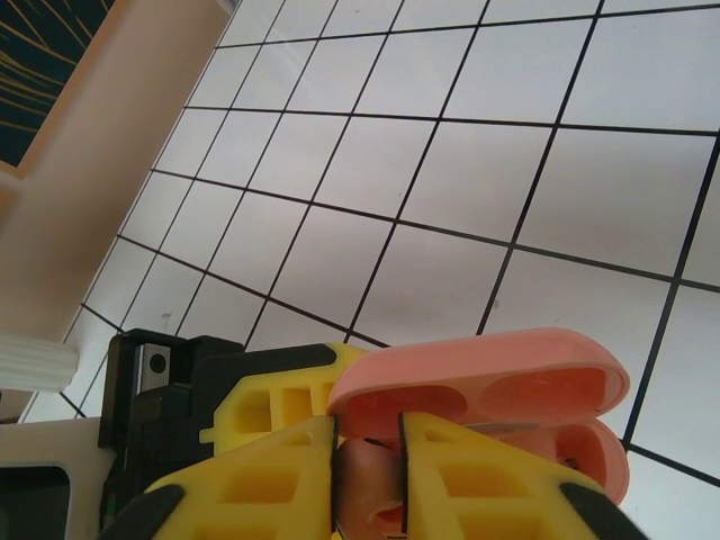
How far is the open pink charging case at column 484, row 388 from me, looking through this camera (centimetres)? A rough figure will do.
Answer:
About 9 cm.
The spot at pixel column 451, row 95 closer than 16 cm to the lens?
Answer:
No.
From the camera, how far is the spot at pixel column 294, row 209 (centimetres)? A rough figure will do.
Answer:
About 44 cm.
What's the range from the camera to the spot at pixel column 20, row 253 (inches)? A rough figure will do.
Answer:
About 22 in.
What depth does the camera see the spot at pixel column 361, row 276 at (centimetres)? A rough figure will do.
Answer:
About 37 cm.
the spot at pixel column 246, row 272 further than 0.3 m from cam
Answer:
Yes.
